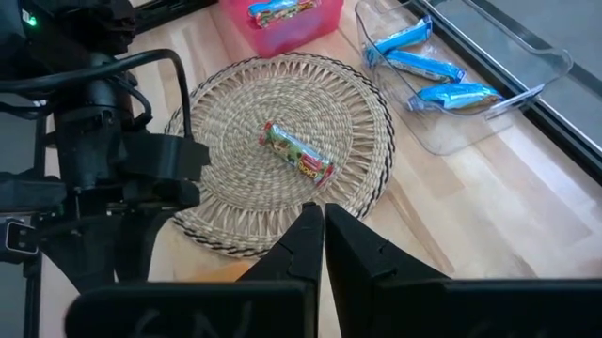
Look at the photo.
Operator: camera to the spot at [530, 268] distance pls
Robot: about 13.3 inches
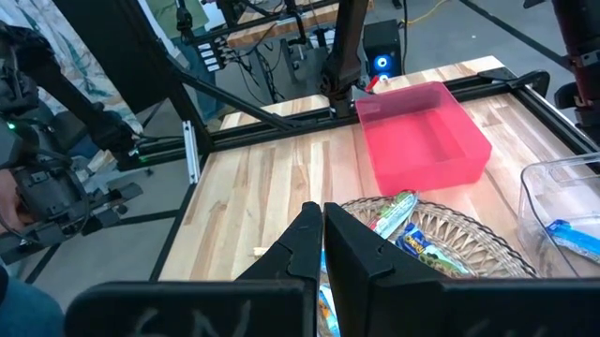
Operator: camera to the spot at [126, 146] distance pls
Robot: about 32.2 inches
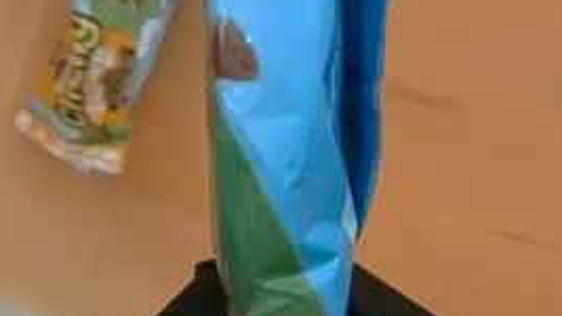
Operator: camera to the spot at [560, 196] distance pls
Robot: about 8.5 inches
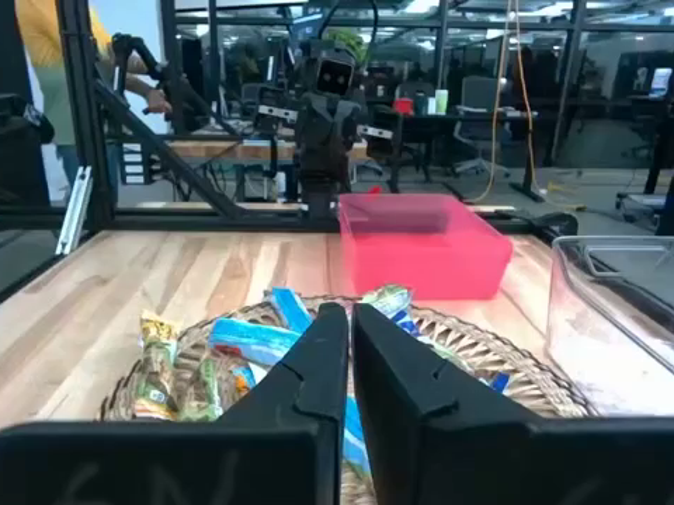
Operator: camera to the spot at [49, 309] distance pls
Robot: about 19.1 inches
